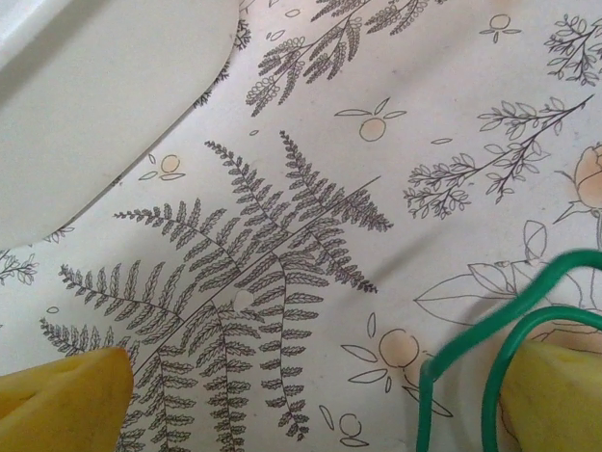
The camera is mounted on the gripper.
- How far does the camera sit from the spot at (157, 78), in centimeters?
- ~11.4 cm
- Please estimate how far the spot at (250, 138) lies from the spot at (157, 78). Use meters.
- ~0.034 m
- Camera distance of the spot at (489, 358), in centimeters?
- ~9.6 cm
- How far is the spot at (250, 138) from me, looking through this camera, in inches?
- ~5.1 in
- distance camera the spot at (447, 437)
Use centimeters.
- ~9.4 cm
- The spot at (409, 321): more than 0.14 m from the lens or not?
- no
